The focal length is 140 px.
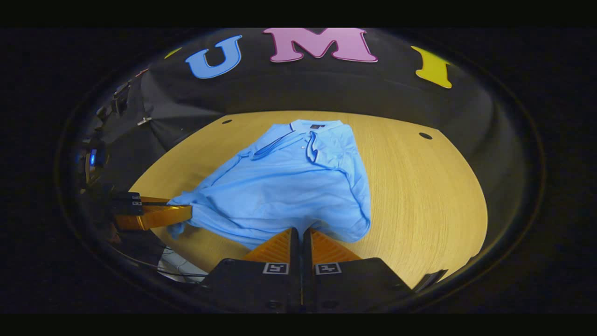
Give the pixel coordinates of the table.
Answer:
[419,196]

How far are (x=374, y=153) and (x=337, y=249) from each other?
12.02 inches

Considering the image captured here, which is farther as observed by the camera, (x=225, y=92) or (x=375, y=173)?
(x=225, y=92)

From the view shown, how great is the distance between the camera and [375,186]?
24.7cm

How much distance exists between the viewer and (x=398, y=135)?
1.207 feet

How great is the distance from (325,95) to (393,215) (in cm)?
53.7

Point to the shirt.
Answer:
(289, 191)

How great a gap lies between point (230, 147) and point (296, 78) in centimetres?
39.4

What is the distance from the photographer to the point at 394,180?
0.251m

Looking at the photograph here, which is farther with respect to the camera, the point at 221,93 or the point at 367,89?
the point at 221,93

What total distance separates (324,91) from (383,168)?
0.415 m

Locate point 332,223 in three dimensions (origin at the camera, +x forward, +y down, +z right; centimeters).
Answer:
(19.9, 7.5, 5.0)

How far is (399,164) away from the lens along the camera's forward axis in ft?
0.917

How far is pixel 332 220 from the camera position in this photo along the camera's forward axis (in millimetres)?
202

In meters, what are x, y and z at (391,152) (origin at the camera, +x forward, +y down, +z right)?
(0.314, -0.083, 0.253)

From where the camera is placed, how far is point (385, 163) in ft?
0.946

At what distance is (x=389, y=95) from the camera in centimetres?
34.4

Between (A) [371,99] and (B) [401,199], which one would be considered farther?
(A) [371,99]

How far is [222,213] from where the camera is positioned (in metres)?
0.217
